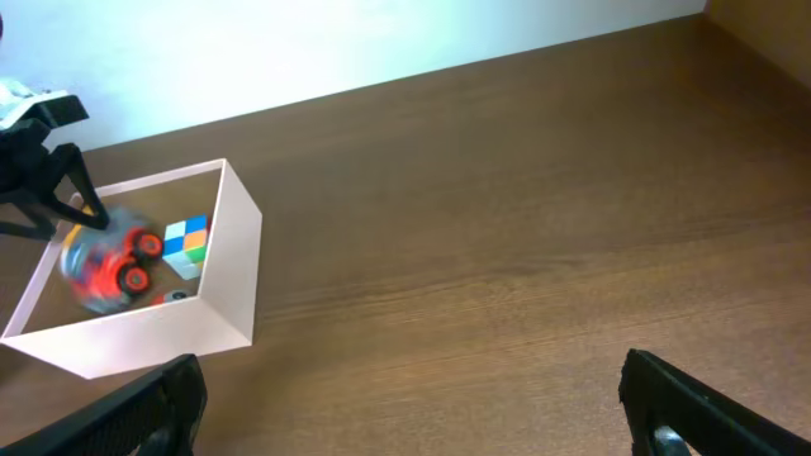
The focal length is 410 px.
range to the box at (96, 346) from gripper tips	16.4 inches
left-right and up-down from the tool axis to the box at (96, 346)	left: 11.4 inches and down: 7.6 inches
